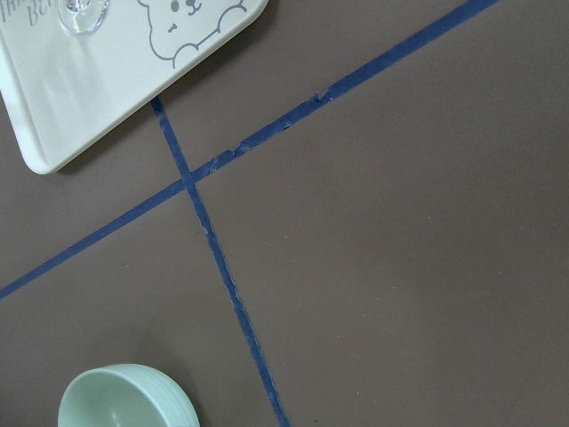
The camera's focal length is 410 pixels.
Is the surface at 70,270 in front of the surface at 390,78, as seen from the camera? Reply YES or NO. NO
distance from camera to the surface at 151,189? 0.363 m
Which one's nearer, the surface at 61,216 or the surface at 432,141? the surface at 432,141
